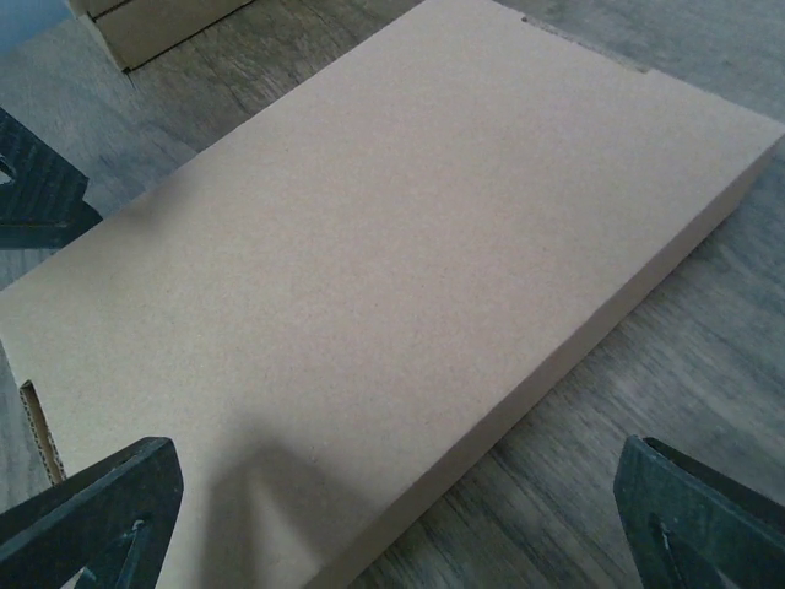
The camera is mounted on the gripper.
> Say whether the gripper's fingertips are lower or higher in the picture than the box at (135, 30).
Lower
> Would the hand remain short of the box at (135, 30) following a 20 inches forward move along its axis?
No
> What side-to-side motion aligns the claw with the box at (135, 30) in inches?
6.1 inches left
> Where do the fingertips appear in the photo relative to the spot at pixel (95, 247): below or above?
Below
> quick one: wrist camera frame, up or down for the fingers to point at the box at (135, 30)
Up
